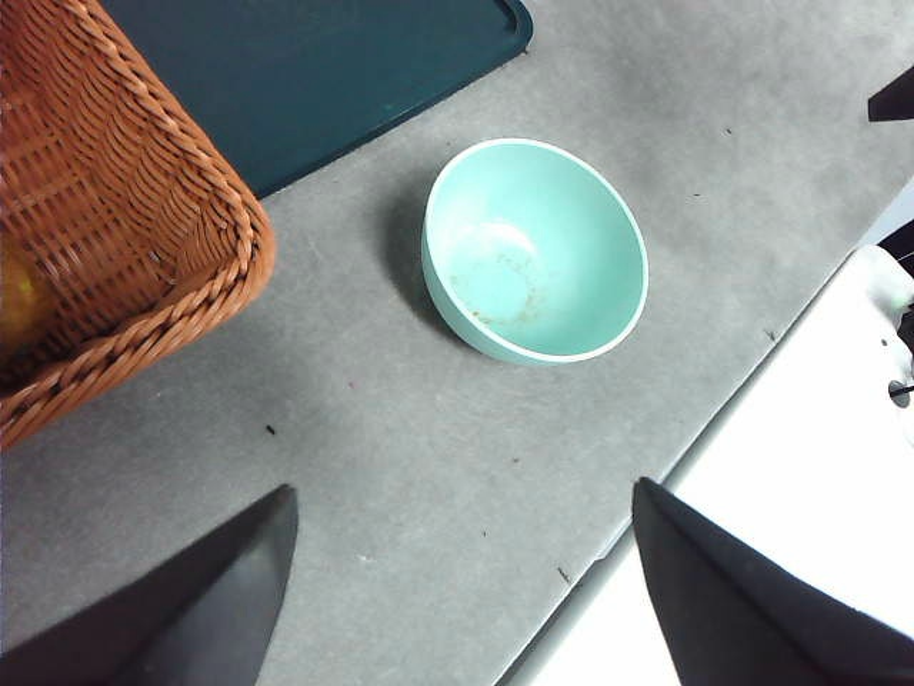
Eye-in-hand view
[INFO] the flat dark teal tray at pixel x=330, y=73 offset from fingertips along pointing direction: 11.4 inches.
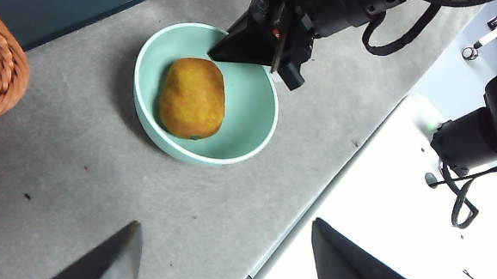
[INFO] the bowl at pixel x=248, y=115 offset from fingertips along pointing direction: 8.9 inches.
